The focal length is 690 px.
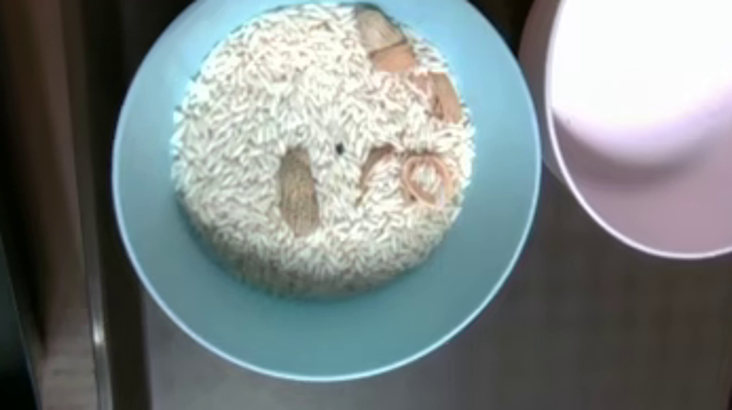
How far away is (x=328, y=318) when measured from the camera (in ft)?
0.742

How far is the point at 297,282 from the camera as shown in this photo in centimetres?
23.1

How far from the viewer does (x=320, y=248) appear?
23.0 centimetres

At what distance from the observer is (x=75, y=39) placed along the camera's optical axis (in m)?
0.211

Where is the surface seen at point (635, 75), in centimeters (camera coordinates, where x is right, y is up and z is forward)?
(9.8, 4.7, 24.9)

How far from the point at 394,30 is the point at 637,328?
0.163 metres

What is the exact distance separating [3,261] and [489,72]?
163 millimetres

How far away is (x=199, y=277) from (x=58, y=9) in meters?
0.090

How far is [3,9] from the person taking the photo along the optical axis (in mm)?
207

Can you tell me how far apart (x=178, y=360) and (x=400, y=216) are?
93 mm

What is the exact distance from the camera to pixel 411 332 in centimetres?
21.3

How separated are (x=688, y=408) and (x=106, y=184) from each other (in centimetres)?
25.7

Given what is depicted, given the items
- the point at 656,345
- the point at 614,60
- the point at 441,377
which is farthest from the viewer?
the point at 656,345

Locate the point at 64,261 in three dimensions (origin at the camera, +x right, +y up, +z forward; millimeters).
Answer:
(-98, -19, 226)

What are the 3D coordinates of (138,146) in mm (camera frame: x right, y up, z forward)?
(-62, 16, 189)

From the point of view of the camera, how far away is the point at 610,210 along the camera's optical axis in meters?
0.232

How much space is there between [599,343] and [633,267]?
3.4cm

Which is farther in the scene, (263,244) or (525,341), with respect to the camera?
(525,341)

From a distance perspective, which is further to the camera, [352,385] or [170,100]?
[352,385]

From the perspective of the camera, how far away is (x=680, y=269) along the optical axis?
280 millimetres

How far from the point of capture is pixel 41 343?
22.9 cm

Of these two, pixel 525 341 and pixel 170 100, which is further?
pixel 525 341

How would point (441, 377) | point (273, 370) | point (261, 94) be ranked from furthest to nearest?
point (441, 377) > point (261, 94) > point (273, 370)
